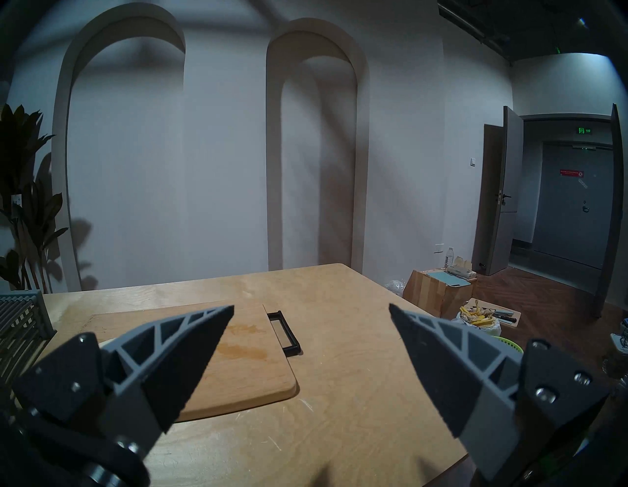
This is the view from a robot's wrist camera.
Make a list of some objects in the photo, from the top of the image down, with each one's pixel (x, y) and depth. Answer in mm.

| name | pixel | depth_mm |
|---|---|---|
| gray door | [505, 209] | 2695 |
| wooden box | [438, 299] | 1621 |
| black plastic handle | [294, 348] | 349 |
| wooden cutting board | [249, 368] | 299 |

